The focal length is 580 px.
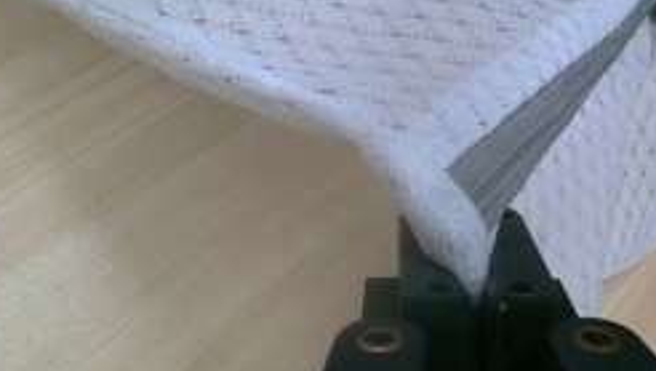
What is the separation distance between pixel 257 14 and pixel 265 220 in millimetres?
62

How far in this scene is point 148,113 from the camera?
0.171m

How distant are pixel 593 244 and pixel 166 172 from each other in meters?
0.135

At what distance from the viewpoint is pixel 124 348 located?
144 millimetres

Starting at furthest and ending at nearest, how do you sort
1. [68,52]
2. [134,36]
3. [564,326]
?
[68,52] → [134,36] → [564,326]

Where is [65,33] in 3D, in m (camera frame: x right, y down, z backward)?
(-0.072, -0.042, -0.172)

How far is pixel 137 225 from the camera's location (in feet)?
0.516

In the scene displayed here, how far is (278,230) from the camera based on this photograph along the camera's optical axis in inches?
6.70

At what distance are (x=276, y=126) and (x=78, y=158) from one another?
0.055m

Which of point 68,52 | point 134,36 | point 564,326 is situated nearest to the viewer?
point 564,326

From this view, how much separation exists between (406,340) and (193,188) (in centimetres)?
10.8

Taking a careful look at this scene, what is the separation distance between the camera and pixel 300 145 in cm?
18.4

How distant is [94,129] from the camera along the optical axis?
16.4 centimetres

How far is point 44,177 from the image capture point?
0.506 feet

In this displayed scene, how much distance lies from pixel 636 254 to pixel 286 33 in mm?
156

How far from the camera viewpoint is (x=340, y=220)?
17.8cm

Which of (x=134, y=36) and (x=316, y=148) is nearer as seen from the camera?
(x=134, y=36)

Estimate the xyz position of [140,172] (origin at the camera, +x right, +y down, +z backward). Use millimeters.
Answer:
(-50, -3, -163)

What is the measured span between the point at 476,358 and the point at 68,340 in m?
0.101

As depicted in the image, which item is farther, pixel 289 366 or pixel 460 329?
pixel 289 366

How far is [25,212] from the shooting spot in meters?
0.149

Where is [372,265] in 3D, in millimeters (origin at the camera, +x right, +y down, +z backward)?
(14, 24, -176)

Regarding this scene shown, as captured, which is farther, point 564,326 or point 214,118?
point 214,118
